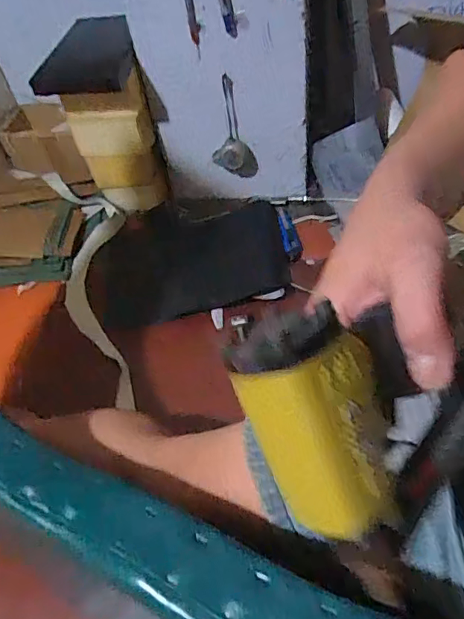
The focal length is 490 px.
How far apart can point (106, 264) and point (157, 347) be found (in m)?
0.213

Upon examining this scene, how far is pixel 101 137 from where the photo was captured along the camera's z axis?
100.5cm

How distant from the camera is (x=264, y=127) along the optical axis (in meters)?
1.006

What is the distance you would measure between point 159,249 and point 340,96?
1.696ft

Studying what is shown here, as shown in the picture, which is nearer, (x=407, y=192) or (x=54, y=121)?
(x=407, y=192)

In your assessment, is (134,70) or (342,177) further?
(342,177)

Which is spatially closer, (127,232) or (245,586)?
(245,586)

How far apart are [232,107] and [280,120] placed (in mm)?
104

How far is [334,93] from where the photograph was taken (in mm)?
1027

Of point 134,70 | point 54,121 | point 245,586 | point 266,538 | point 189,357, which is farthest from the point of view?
point 54,121

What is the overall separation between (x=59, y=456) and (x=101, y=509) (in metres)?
0.098

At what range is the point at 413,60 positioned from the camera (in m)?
1.004

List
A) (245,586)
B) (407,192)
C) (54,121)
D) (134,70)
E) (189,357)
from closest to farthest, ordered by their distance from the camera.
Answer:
1. (407,192)
2. (245,586)
3. (134,70)
4. (189,357)
5. (54,121)

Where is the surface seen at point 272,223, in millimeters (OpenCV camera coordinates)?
(91, -192, 1079)

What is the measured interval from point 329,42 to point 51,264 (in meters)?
0.700

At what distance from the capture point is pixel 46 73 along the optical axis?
0.867m

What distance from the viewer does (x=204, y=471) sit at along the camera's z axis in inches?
19.41

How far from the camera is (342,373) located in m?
0.198

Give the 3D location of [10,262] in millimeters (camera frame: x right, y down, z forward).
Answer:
(-442, -95, 1018)

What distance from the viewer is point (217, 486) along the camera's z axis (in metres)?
0.477

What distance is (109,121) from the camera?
97.2 cm

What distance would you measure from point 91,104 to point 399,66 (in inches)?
25.01

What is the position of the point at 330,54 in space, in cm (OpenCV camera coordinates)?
(19.2, -49.6, 93.2)
